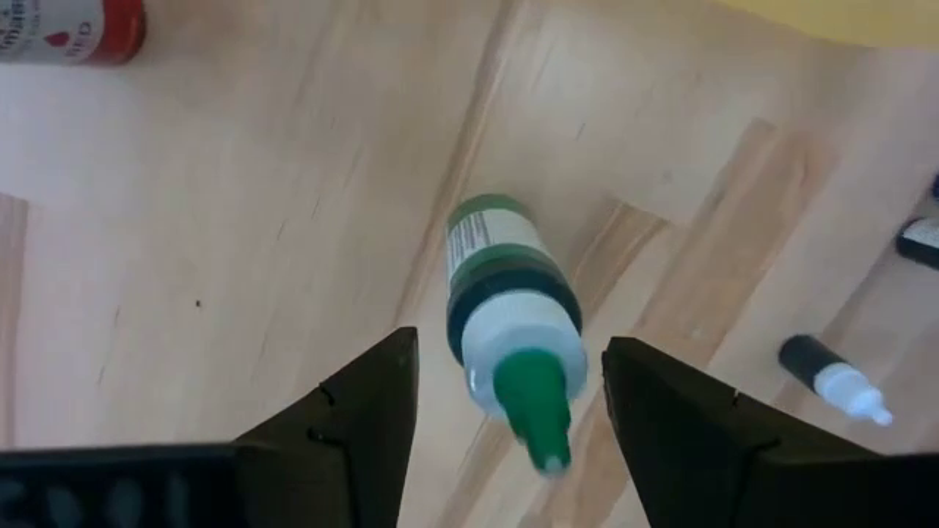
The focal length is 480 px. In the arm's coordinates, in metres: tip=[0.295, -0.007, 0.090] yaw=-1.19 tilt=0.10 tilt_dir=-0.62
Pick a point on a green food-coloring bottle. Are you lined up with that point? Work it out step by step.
Green food-coloring bottle: pixel (503, 299)
Spot straight below the gripper: (517, 351)
Gap right in the picture ≈ -0.003 m
Gap up in the picture ≈ 0.012 m
Picture right, in the arm's axes = (cos(yaw), sin(yaw)) = (cos(-1.19), sin(-1.19)) = (0.372, -0.928)
Picture up, in the arm's axes = (-sin(yaw), cos(yaw)) = (0.928, 0.372)
Move = gap right × picture right + gap up × picture up = -0.003 × (0.372, -0.928) + 0.012 × (0.928, 0.372) = (0.010, 0.007) m
Goal = tip + move = (0.295, -0.007) + (0.010, 0.007) = (0.305, 0.000) m
Length of the move = √(0.010² + 0.007²) = 0.012 m
Lined up (within 0.02 m)? 0.012 < 0.02, so yes
